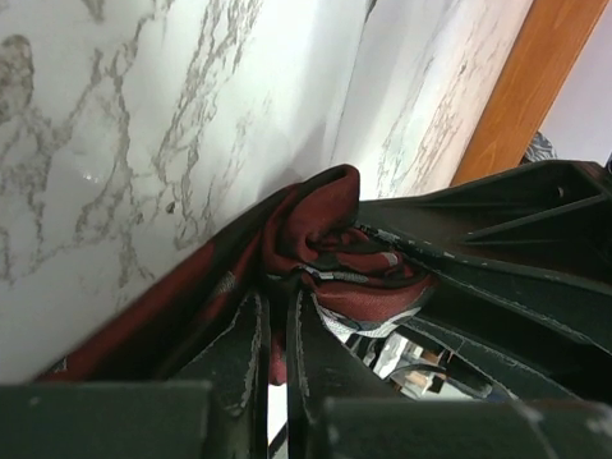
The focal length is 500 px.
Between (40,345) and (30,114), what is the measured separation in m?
0.044

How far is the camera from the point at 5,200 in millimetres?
66

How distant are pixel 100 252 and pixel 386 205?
0.343 feet

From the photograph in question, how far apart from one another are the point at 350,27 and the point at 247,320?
0.269ft

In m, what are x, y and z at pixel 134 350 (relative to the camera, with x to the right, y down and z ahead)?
(-0.037, 0.027, 0.108)

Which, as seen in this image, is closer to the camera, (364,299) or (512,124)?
(364,299)

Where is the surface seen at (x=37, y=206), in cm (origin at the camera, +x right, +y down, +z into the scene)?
(-3.9, -0.3, 7.1)

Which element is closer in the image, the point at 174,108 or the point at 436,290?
the point at 174,108

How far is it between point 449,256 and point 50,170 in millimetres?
110

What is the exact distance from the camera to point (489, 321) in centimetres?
15.5

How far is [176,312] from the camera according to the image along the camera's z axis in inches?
4.61

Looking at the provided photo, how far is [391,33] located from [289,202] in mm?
68

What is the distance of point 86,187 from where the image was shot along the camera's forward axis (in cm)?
7.8

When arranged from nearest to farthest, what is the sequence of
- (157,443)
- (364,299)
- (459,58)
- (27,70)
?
(157,443)
(27,70)
(364,299)
(459,58)

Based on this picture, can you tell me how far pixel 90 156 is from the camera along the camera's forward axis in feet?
0.247

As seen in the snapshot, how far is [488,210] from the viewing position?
173 mm

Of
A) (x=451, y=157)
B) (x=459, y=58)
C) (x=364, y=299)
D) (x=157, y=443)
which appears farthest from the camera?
(x=451, y=157)

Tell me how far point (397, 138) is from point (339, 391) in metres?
0.181

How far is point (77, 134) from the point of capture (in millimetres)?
71

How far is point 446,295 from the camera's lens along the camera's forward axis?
6.33 inches

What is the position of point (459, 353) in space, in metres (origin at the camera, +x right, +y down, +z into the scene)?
(0.049, 0.040, 0.163)

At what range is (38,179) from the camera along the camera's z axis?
2.71 inches

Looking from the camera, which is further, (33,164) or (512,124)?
(512,124)
